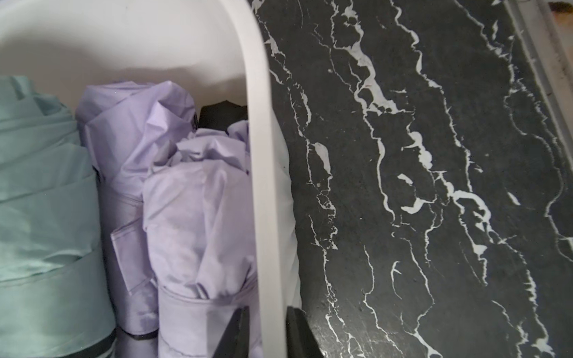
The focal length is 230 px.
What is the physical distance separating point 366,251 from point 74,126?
0.652 feet

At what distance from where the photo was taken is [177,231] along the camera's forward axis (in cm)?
8.4

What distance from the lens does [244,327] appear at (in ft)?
0.248

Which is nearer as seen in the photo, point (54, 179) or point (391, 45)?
point (54, 179)

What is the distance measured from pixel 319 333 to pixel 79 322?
10.0cm

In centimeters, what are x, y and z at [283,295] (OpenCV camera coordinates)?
(-0.1, 2.9, 6.0)

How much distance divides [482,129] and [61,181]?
0.252 m

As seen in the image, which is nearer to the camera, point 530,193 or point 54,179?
point 54,179

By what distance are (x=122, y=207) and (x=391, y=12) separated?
227mm

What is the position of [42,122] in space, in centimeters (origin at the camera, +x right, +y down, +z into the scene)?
(-9.3, -2.0, 8.0)

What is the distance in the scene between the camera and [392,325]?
185 mm

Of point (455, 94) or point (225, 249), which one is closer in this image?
point (225, 249)

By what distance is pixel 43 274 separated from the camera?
0.078 metres

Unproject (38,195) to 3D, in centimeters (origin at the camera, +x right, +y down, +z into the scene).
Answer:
(-9.2, 0.6, 7.7)

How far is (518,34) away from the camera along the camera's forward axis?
17.8 centimetres

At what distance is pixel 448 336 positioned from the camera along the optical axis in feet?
0.586

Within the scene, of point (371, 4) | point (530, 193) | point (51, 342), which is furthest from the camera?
point (371, 4)

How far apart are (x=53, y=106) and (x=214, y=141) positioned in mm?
69

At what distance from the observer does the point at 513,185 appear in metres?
0.175

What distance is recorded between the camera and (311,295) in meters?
0.196

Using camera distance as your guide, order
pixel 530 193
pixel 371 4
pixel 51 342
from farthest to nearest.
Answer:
pixel 371 4
pixel 530 193
pixel 51 342

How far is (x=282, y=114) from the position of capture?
205 millimetres

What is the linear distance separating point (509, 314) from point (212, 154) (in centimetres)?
22.9
